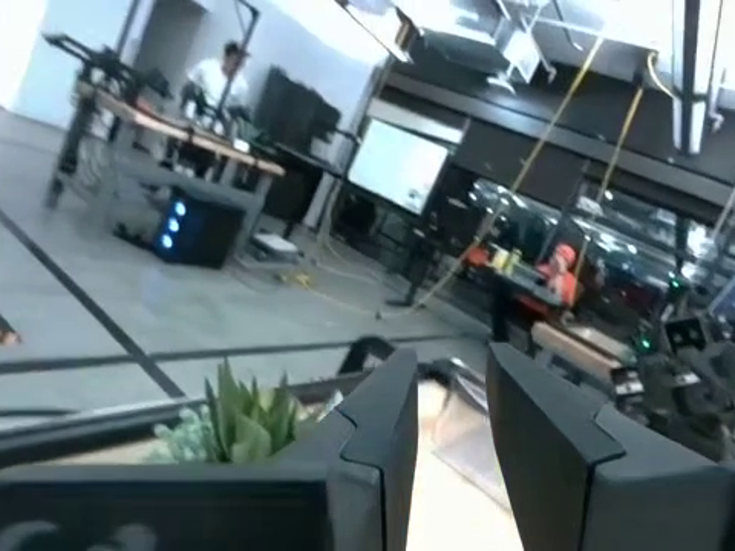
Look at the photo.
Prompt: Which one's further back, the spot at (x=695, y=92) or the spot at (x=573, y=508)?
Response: The spot at (x=695, y=92)

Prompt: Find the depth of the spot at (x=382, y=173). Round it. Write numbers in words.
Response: Four hundred sixty-one centimetres

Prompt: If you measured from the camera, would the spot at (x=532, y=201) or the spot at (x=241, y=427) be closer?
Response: The spot at (x=241, y=427)

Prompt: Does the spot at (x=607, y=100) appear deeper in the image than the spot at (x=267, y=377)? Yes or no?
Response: Yes

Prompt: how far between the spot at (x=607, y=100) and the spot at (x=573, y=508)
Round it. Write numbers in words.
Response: Five hundred one centimetres

